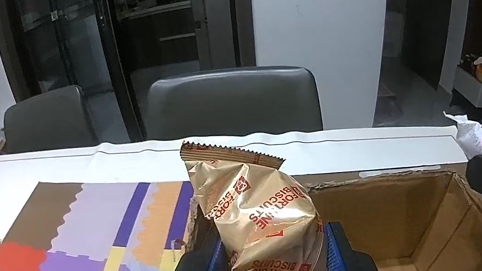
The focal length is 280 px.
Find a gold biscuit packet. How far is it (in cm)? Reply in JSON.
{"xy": [262, 212], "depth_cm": 9.8}
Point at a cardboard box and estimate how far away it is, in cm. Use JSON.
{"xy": [428, 230], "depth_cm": 26.7}
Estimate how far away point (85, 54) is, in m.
1.230
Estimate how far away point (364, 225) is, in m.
0.251
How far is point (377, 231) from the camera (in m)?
0.259
